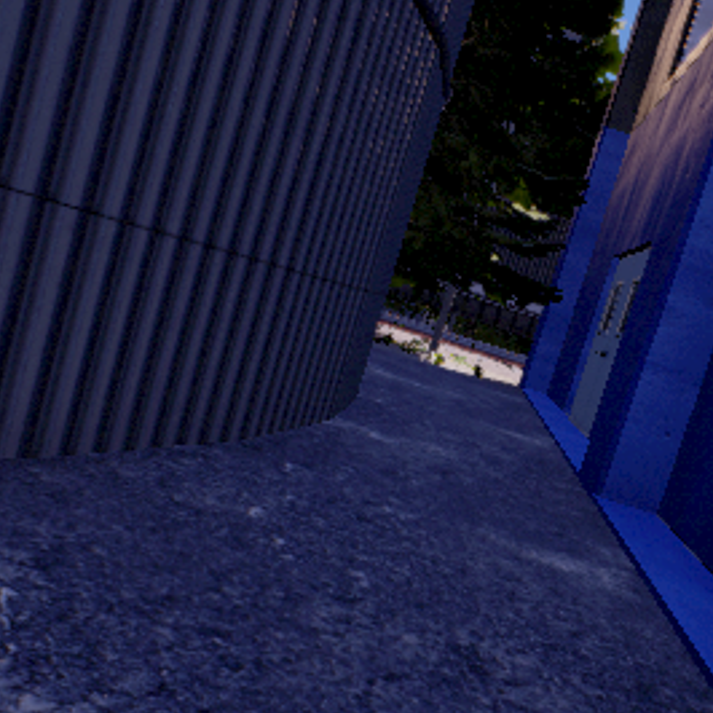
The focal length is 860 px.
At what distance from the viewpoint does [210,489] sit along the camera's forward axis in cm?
385

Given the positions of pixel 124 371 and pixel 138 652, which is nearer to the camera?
pixel 138 652

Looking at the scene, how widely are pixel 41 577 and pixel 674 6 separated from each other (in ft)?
51.2

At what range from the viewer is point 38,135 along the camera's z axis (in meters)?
3.31

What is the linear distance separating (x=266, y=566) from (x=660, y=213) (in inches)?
325

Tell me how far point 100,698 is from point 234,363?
2.79 metres

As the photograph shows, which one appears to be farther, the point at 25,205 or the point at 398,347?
the point at 398,347

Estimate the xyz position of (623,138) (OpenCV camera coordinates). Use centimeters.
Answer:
(496, -400, 1556)

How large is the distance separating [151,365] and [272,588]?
1.54m

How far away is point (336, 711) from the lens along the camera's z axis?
7.02 feet

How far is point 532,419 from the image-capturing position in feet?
35.7

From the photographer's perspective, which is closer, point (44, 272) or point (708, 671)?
point (708, 671)

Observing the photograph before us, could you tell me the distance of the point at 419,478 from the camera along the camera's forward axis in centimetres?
525

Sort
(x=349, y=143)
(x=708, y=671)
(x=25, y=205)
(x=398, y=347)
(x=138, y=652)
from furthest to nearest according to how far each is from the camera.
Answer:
(x=398, y=347)
(x=349, y=143)
(x=25, y=205)
(x=708, y=671)
(x=138, y=652)

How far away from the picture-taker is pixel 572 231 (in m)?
15.8

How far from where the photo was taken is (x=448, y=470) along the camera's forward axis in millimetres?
5779

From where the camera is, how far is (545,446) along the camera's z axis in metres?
8.56

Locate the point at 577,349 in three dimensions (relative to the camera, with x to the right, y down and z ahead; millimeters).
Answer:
(3606, -97, 13515)

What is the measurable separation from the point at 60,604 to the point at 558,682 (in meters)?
1.48

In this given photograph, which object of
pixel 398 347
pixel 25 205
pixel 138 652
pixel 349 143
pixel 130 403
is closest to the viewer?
pixel 138 652

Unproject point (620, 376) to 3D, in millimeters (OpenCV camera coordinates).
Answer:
(2111, 162, 6571)

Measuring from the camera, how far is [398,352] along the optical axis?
15711 mm

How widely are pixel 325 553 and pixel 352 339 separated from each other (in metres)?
3.13
